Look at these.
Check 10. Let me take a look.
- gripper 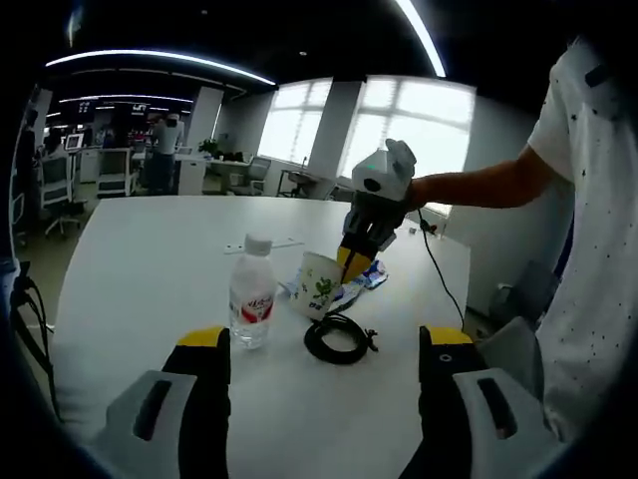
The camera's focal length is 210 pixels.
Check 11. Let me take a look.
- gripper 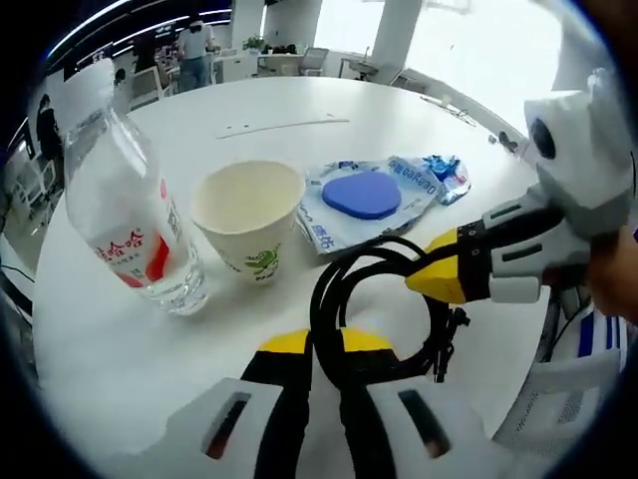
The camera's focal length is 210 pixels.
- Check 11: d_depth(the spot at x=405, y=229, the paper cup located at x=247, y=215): 0.09 m
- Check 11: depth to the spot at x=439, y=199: 0.29 m
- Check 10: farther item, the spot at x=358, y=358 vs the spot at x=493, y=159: The spot at x=493, y=159
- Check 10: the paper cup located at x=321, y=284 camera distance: 0.27 m
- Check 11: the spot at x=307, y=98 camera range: 0.52 m
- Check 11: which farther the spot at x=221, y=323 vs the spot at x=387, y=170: The spot at x=387, y=170
